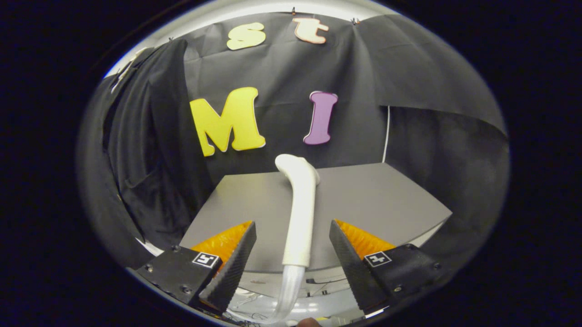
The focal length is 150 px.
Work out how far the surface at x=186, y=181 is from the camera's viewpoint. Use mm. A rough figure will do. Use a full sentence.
The z-distance from the camera to the surface at x=186, y=181 is 229 mm.

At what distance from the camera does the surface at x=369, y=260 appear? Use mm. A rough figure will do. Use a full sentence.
The surface at x=369, y=260 lies at roughly 61 mm from the camera.

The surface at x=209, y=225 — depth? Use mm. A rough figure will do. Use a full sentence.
From the lens, the surface at x=209, y=225 is about 209 mm away.

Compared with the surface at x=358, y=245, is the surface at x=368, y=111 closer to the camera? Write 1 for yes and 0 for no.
0

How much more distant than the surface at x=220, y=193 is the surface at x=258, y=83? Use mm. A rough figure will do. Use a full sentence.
The difference in camera distance, the surface at x=258, y=83 minus the surface at x=220, y=193, is 199 mm.

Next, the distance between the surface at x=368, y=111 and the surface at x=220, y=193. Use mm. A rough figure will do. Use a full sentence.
Measured in 3D, the distance from the surface at x=368, y=111 to the surface at x=220, y=193 is 723 mm.

